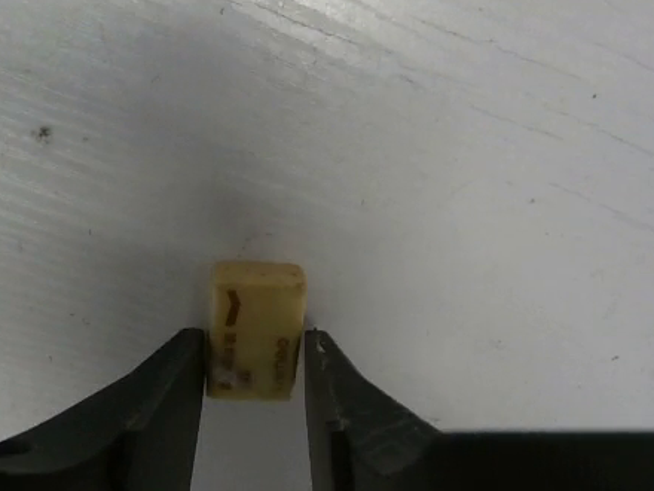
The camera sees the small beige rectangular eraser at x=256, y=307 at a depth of 0.136 m.
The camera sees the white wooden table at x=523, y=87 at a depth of 0.144 m.
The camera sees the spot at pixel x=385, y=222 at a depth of 0.149 m.
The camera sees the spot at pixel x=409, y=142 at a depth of 0.143 m.
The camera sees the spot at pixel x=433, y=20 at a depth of 0.134 m.
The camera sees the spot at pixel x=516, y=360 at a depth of 0.173 m.
